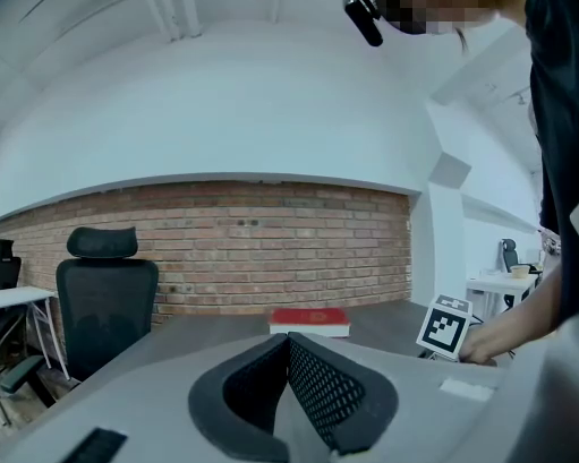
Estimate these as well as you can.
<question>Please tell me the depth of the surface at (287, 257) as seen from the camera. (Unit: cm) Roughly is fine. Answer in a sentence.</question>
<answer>The surface at (287, 257) appears at a camera distance of 94 centimetres.</answer>
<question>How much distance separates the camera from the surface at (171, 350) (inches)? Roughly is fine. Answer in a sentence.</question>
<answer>The estimated depth of the surface at (171, 350) from the camera is 15 inches.</answer>
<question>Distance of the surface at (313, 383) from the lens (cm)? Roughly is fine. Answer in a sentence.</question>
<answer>From the viewpoint of this photo, the surface at (313, 383) is 7 centimetres away.</answer>
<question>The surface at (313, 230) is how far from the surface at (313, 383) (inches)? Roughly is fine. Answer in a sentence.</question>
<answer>A straight line from the surface at (313, 383) to the surface at (313, 230) would be 36 inches long.</answer>
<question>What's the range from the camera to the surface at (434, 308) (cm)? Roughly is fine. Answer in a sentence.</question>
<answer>From the lens, the surface at (434, 308) is about 19 centimetres away.</answer>
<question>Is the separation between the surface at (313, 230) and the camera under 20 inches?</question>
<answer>no</answer>
